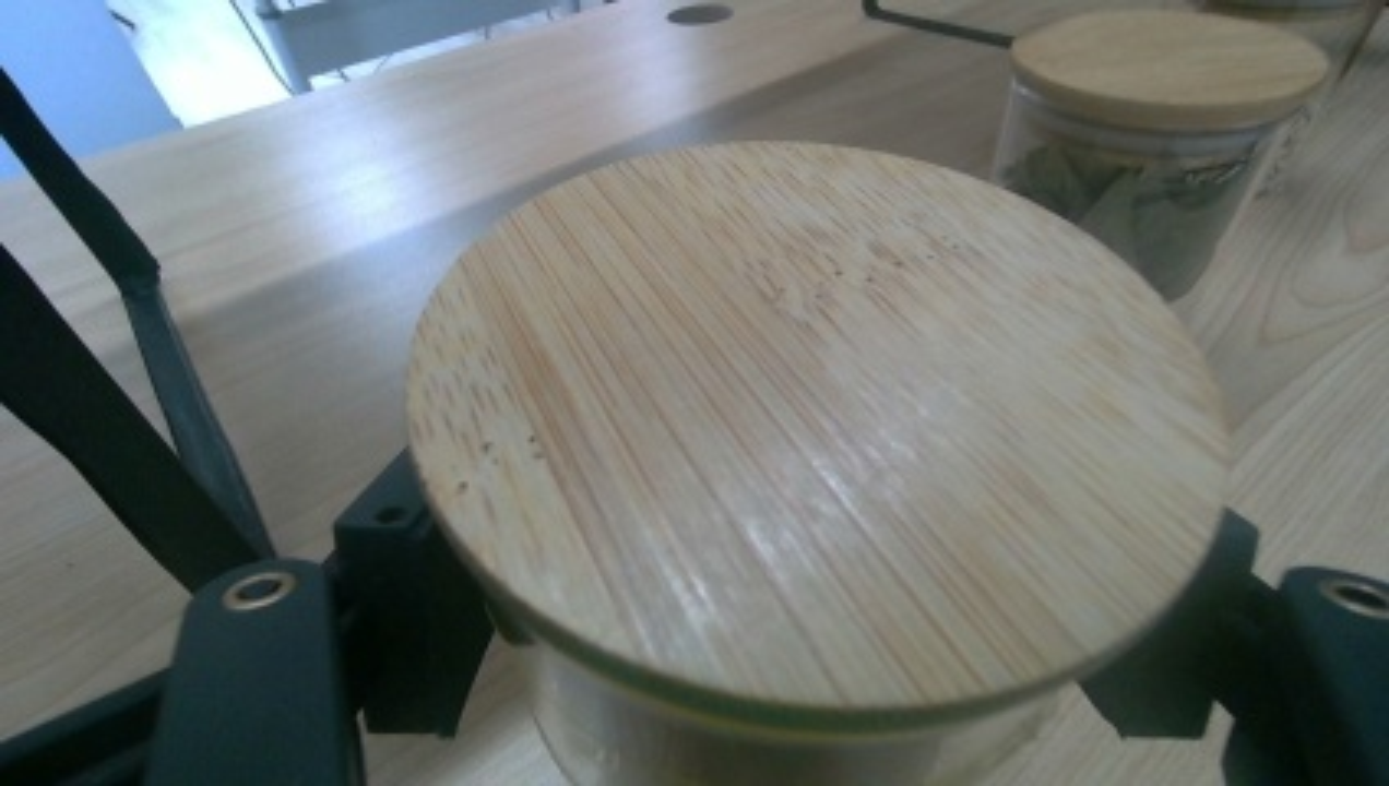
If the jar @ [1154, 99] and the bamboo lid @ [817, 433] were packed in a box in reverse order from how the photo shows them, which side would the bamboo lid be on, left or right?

right

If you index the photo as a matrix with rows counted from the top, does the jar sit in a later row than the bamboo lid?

no

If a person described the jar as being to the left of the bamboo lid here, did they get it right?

no

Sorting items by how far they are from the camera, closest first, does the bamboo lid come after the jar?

no

